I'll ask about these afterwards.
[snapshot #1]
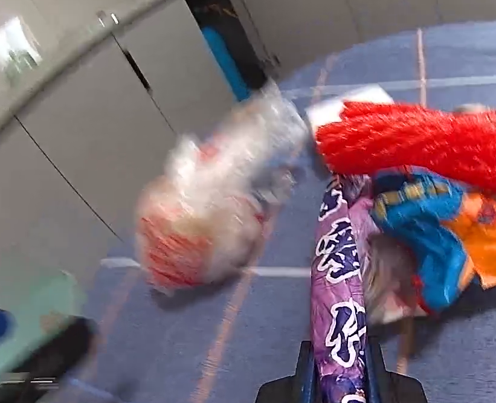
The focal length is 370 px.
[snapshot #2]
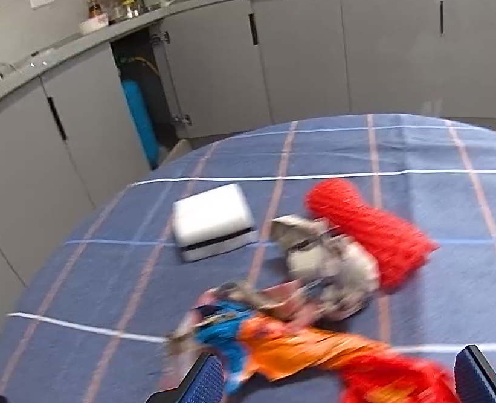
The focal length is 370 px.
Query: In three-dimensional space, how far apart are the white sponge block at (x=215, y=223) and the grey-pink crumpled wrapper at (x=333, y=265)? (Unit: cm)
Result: 10.8
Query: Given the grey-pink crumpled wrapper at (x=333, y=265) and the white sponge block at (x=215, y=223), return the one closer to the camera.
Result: grey-pink crumpled wrapper
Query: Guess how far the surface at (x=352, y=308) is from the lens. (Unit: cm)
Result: 19.5
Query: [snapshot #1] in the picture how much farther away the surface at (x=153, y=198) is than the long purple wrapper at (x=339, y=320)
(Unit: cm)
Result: 8.9
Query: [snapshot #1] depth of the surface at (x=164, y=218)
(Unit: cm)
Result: 18.3
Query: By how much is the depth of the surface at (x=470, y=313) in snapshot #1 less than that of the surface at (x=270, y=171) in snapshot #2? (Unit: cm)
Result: 24.0
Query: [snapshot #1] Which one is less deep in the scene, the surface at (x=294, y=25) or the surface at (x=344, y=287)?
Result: surface at (x=344, y=287)
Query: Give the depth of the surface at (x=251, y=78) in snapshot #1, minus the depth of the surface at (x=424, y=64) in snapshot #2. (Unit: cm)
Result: 39.8
